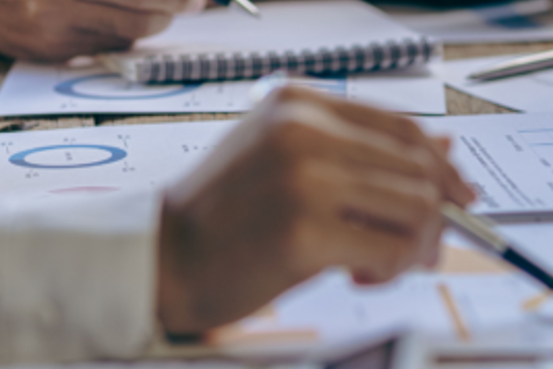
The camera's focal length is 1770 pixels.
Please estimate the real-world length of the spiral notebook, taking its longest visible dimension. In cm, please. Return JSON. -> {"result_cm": 18.3}
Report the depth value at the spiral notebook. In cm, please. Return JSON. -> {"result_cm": 98.6}
